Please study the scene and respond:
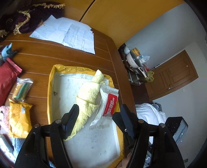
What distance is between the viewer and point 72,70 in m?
0.203

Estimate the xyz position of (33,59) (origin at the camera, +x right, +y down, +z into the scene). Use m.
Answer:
(-0.201, -0.078, 0.170)

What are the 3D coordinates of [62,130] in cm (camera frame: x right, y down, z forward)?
(-3.7, 4.7, 6.5)

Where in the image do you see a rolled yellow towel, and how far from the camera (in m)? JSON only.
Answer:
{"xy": [89, 94], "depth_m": 0.192}

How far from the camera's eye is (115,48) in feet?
1.699

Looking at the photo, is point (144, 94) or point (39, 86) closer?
point (39, 86)

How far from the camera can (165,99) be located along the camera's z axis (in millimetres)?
1837

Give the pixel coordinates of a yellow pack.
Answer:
(19,120)

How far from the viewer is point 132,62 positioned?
39.91 inches

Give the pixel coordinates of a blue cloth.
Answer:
(7, 51)

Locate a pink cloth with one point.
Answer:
[4,116]

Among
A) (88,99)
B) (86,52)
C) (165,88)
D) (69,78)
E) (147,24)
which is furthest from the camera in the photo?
(165,88)

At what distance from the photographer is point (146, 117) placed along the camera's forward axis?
76.6cm

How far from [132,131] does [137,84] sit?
79.44 inches

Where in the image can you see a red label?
(110, 103)

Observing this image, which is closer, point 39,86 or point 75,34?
point 39,86

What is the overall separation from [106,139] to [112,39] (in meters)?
0.686

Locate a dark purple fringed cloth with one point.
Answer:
(32, 15)

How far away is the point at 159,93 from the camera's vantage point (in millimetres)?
2046

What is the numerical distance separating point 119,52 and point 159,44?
1.065 metres

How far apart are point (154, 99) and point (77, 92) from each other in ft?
9.046

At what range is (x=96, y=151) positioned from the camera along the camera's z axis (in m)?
0.164

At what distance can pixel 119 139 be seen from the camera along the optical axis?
0.683 ft
